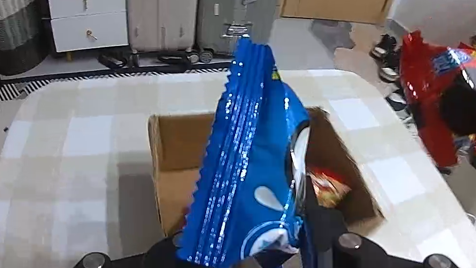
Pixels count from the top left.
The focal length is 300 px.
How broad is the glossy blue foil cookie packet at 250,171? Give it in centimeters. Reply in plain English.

The physical width of the glossy blue foil cookie packet at 250,171 comes out to 3.1 cm.

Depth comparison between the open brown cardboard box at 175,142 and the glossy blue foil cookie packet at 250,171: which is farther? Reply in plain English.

Of the open brown cardboard box at 175,142 and the glossy blue foil cookie packet at 250,171, the one with the larger depth is the open brown cardboard box.

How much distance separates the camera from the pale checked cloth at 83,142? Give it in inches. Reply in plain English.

The pale checked cloth at 83,142 appears at a camera distance of 15.4 in.

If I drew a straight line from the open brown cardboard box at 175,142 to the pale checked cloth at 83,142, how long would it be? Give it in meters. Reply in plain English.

The straight-line distance between the open brown cardboard box at 175,142 and the pale checked cloth at 83,142 is 0.174 m.

